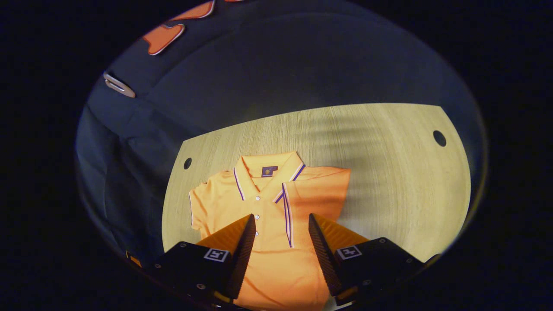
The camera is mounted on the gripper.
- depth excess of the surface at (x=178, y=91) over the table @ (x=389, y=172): 4.5 centimeters.
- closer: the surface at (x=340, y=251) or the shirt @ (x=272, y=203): The surface at (x=340, y=251).
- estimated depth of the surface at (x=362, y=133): 27.4 centimeters.
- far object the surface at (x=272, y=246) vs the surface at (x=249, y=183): The surface at (x=249, y=183).
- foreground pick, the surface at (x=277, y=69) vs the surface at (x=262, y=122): The surface at (x=277, y=69).
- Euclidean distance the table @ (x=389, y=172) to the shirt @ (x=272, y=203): 25.2 centimeters.
